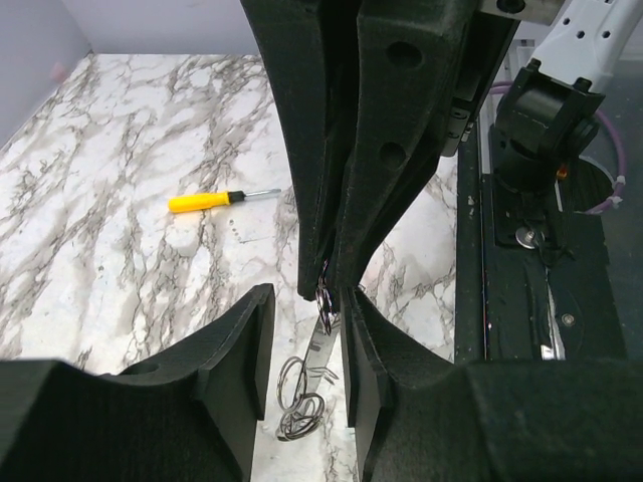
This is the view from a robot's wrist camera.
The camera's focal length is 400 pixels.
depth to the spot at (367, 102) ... 4 in
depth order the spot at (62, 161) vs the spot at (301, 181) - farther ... the spot at (62, 161)
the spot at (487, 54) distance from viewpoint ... 5 in
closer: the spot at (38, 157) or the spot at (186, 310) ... the spot at (186, 310)
